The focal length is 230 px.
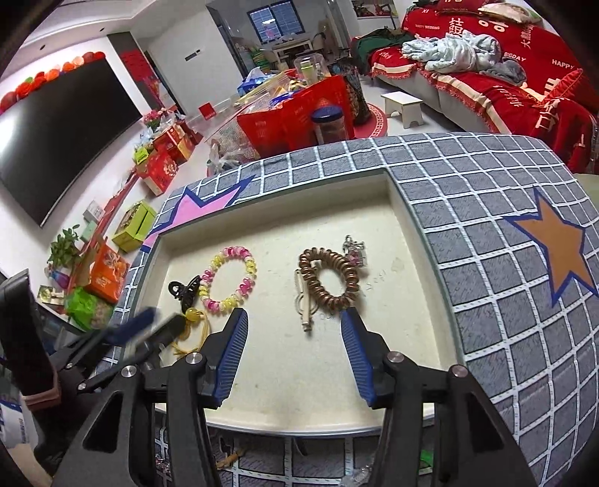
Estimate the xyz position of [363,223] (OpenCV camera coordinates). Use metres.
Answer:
(0.067, -0.031, 0.212)

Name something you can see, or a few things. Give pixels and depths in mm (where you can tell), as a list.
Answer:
- beige pin (305, 304): 179 mm
- small silver charm (354, 249): 180 mm
- grey checked mat (505, 244)
- orange star (558, 255)
- spiral tie (331, 281)

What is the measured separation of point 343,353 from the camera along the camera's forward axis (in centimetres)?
15.0

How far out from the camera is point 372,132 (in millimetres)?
669

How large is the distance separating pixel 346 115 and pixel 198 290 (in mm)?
644

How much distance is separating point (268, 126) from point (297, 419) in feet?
2.11

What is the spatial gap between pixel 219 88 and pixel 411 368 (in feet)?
16.08

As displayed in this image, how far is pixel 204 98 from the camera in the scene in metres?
3.46

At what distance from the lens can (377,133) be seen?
0.66 metres

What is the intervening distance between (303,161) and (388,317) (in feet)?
0.80

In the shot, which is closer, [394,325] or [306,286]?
[394,325]

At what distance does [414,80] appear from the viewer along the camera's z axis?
1.04m

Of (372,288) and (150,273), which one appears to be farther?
(150,273)

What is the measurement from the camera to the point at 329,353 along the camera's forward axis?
0.15 meters

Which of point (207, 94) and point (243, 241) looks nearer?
point (243, 241)

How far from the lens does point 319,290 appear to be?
0.17m

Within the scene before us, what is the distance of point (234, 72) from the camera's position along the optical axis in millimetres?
3256

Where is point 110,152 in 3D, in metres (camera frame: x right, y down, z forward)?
(-1.886, -1.068, 1.635)
